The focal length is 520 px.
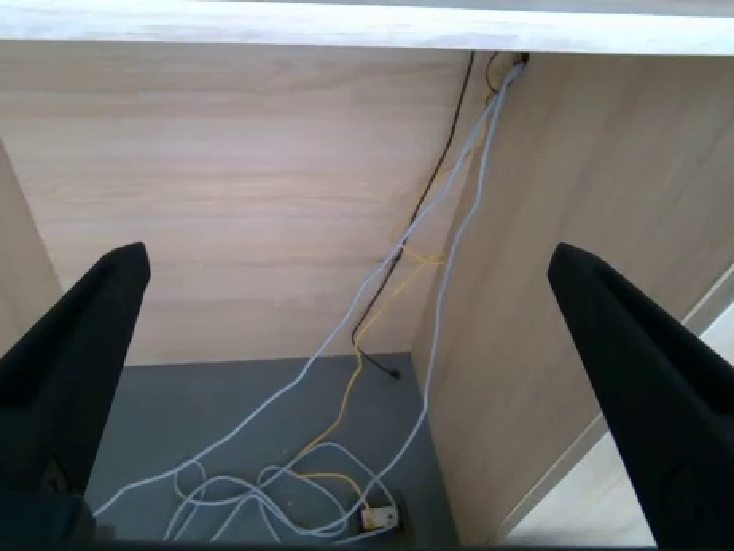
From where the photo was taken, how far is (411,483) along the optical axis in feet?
3.642

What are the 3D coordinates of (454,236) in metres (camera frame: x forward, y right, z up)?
(1.017, 0.161, 0.070)

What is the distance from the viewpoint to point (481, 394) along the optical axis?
93.7 centimetres

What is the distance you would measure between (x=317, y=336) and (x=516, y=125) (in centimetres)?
63.6

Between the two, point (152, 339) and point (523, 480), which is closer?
point (523, 480)

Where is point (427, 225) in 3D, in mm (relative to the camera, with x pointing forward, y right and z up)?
(1015, 112, 91)

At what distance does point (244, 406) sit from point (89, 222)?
0.512 meters

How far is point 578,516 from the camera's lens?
0.826 metres

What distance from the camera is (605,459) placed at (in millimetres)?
670

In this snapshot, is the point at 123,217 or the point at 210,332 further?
the point at 210,332

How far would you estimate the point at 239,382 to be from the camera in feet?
3.889

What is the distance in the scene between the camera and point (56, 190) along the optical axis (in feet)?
2.721

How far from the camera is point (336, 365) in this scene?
1248 mm

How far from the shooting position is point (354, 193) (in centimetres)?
95.1

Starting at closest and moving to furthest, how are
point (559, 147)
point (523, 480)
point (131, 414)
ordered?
point (559, 147), point (523, 480), point (131, 414)

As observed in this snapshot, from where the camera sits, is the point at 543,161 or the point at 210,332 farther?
the point at 210,332

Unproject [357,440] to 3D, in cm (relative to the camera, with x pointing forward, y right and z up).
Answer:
(114.1, -2.1, -35.4)

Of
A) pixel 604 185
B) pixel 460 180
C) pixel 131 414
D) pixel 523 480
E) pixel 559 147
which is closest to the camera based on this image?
pixel 604 185

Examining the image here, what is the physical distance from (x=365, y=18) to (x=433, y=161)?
711 mm

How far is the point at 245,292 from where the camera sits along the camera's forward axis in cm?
107.4

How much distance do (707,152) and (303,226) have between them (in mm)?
633

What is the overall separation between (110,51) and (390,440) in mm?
894

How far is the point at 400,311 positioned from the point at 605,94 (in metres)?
0.652
